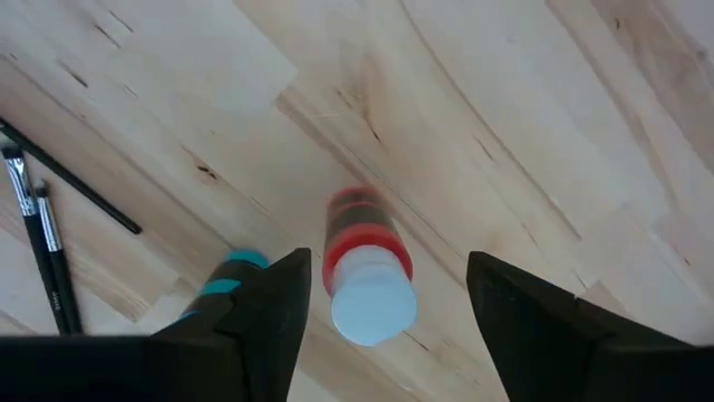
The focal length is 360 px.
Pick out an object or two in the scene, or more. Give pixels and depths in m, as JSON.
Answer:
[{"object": "red paint bottle", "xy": [366, 274], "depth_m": 0.109}]

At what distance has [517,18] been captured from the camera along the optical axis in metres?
0.18

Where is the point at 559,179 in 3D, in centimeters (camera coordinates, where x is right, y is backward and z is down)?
(11.6, -20.7, -1.3)

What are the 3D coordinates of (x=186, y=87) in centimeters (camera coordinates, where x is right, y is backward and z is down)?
(-8.8, -18.4, -5.9)

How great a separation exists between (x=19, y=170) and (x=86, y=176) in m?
0.03

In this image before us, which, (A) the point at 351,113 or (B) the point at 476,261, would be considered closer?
(B) the point at 476,261

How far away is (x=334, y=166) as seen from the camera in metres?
0.20

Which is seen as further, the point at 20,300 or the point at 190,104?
the point at 20,300

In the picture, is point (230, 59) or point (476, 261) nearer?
point (476, 261)

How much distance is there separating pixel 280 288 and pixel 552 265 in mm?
199

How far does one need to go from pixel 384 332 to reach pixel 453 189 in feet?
0.38

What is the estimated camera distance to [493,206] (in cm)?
20.9

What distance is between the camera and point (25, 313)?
0.21 m

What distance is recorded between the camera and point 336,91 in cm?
18.9

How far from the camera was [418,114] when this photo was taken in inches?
7.63

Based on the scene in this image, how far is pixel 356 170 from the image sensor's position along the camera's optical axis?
200mm

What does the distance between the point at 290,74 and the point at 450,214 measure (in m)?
0.12

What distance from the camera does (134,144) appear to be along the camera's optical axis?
0.624ft
